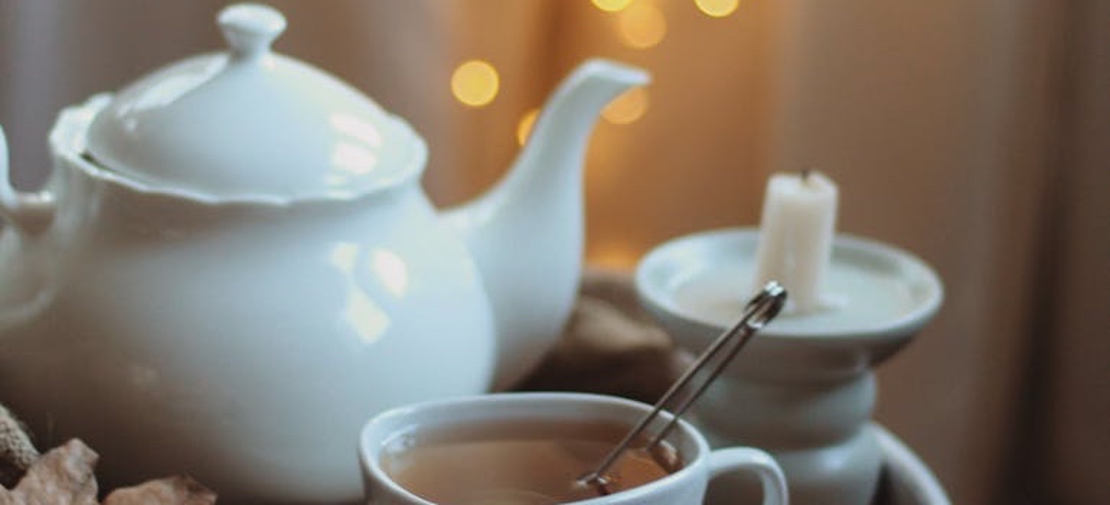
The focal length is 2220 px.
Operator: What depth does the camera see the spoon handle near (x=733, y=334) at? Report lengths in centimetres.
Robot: Around 58 cm.
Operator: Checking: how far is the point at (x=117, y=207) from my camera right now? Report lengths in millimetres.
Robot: Roughly 599 mm.
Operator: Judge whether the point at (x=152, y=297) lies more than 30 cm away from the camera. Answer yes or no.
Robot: yes
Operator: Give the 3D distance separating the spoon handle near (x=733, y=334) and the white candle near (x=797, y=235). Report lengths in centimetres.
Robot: Approximately 8 cm.
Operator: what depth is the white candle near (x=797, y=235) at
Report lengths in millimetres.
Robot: Looks like 648 mm.
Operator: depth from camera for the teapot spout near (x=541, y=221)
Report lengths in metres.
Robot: I'd estimate 0.67 m.
